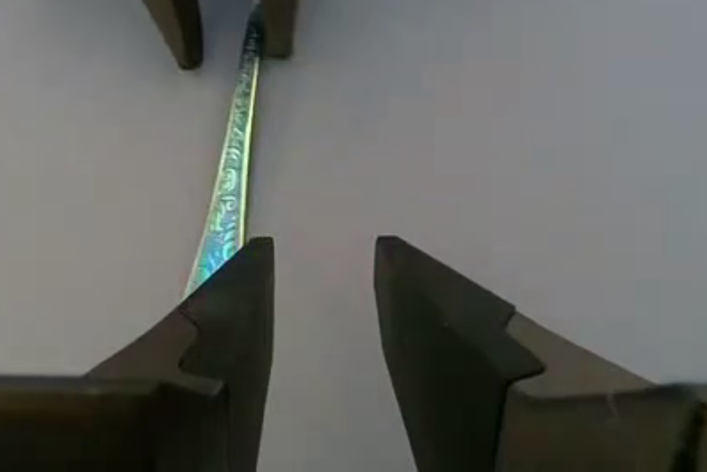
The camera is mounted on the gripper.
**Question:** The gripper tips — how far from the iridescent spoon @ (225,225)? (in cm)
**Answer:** 6.2 centimetres.

